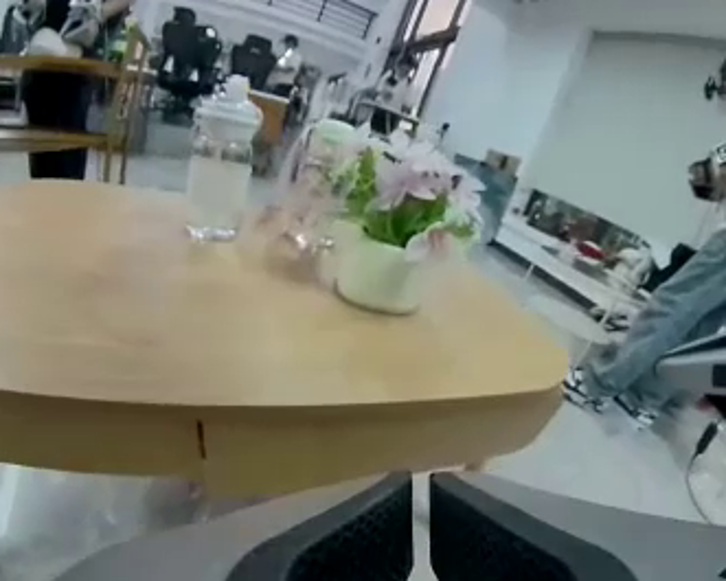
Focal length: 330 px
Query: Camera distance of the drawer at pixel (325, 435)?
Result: 9.5 in.
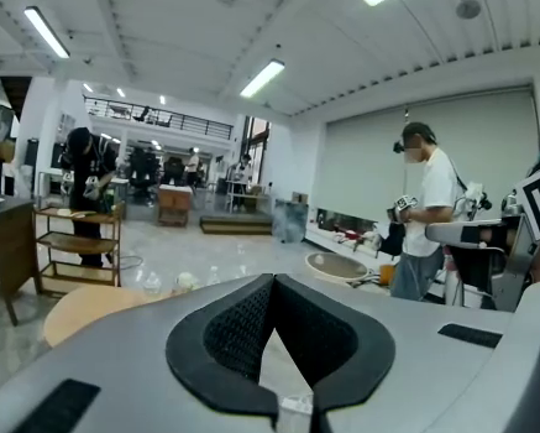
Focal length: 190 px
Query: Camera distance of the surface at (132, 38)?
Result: 56.8 in.
